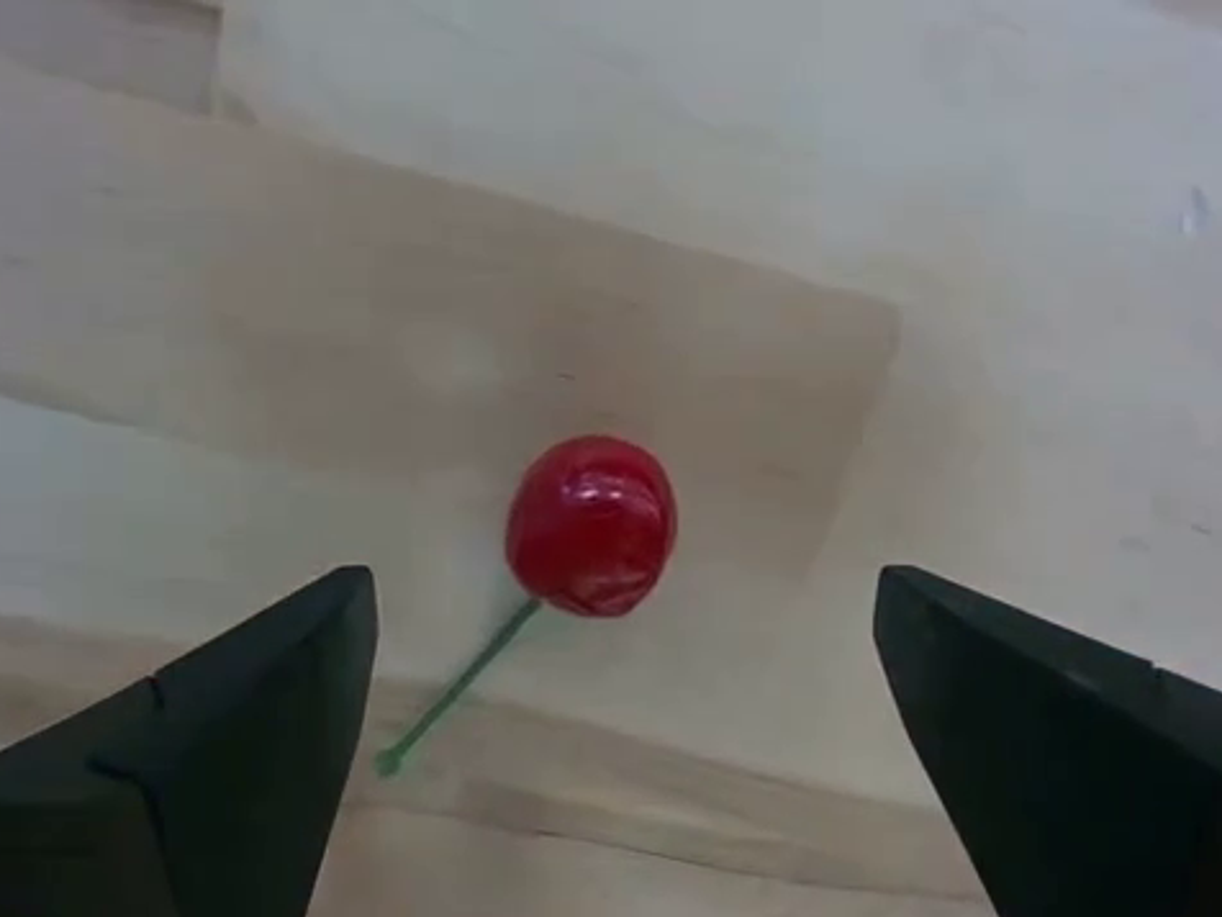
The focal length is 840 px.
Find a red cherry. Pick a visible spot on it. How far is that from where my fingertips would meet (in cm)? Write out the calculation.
Where the fingertips would meet: pixel (653, 600), depth ≈ 10.9 cm
Red cherry: pixel (594, 509), depth ≈ 10.5 cm
Ahead = object depth - fingertip depth = 10.5 - 10.9 = -0.4 cm
Right of the fingertips ≈ -0.8 cm
Down from the fingertips ≈ -1.2 cm
Straight-line distance = √(ahead² + right² + down²) = √((-0.4)² + (-0.8)² + (-1.2)²) = 1.5 cm
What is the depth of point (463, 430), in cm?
11.9
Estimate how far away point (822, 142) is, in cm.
11.0
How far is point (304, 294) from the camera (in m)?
0.11
